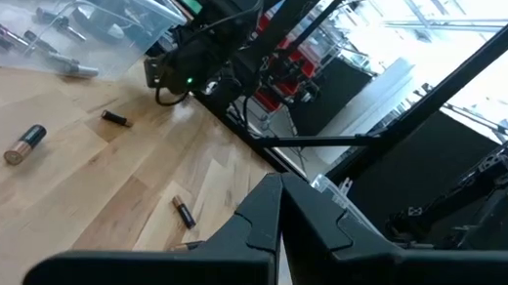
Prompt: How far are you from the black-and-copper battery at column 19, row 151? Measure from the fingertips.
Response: 26.5 centimeters

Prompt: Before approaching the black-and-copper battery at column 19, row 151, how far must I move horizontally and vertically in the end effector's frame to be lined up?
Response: 21.3 centimeters left, 5.1 centimeters down

